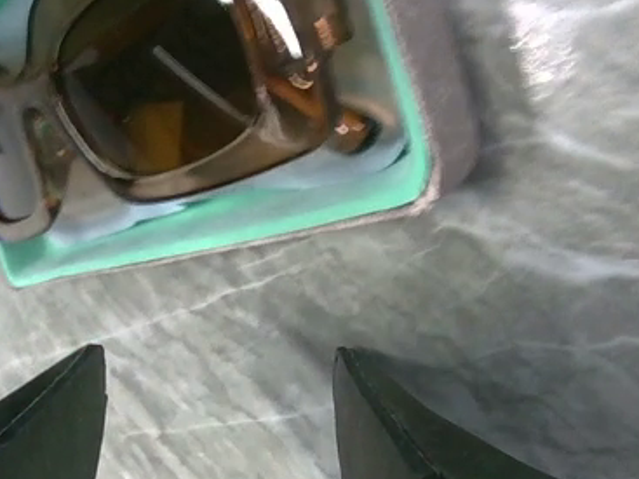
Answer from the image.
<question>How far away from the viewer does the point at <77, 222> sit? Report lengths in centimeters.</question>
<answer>Looks like 16.1 centimeters.</answer>
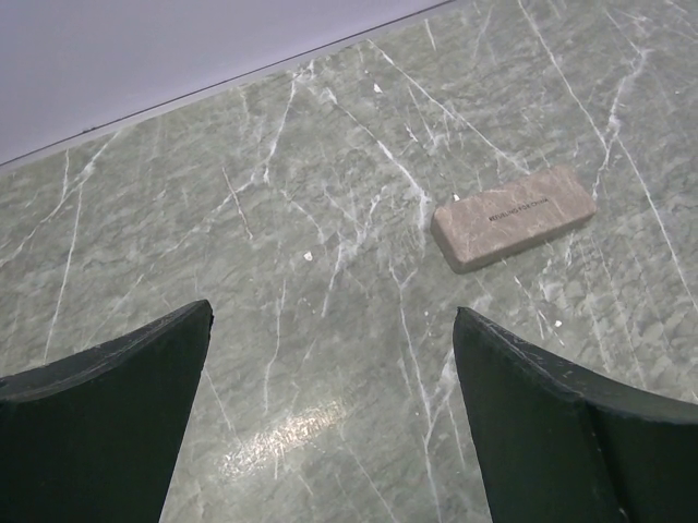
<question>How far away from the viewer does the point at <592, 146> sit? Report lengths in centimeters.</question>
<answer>Looks like 50.3 centimeters.</answer>
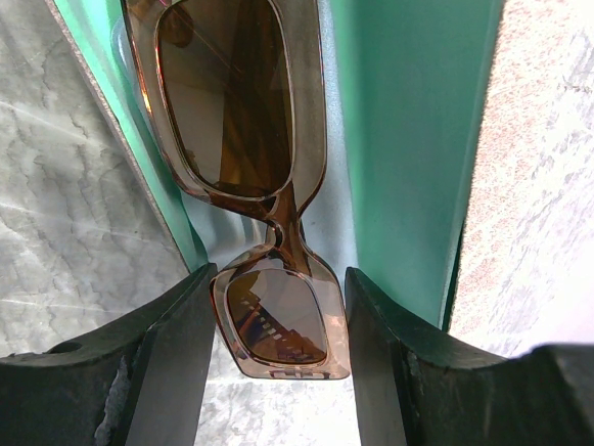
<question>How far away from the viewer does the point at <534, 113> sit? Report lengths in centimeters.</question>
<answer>Looks like 7.2 centimeters.</answer>
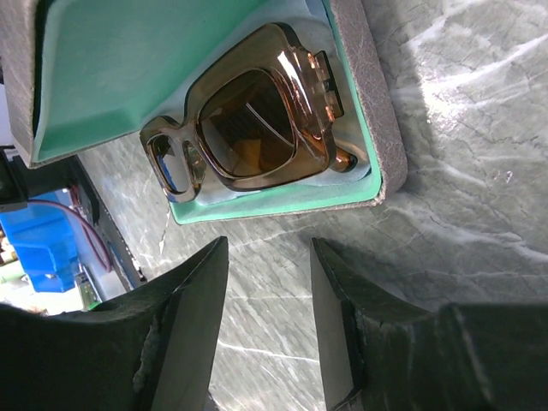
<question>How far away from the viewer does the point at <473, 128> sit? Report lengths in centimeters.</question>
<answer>Looks like 8.8 centimeters.</answer>
